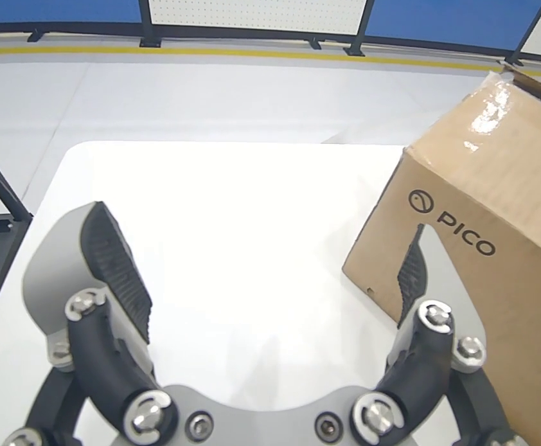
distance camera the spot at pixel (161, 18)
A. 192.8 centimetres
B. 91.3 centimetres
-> A
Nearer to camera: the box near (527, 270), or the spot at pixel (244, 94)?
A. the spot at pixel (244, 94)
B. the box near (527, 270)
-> B
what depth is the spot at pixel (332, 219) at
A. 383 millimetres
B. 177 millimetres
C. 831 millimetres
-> A
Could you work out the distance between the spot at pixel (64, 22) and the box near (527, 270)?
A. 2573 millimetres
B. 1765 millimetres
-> A
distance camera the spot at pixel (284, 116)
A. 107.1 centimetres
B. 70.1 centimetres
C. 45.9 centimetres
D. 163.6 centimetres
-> D
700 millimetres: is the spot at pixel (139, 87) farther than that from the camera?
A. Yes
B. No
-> A
